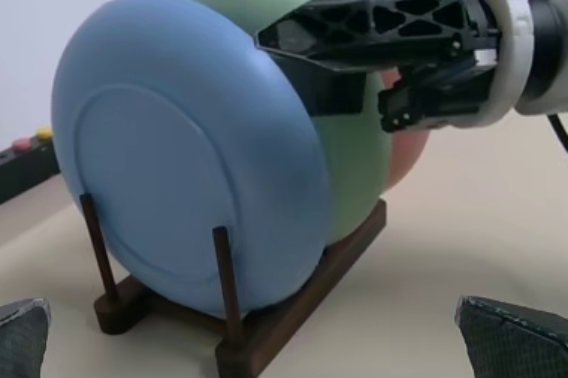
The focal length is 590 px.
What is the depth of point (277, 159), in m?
0.273
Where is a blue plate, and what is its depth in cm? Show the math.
Location: (187, 133)
Endpoints: (96, 13), (287, 296)
Apparent span = √((287 − 96)² + (296 − 13)²) = 341 px
Physical span ≈ 18.1 cm
Distance = focal length × physical span / apparent span = 590 × 18.1 / 341 = 31.3 cm
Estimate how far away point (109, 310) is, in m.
0.389
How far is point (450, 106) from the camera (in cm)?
26.0
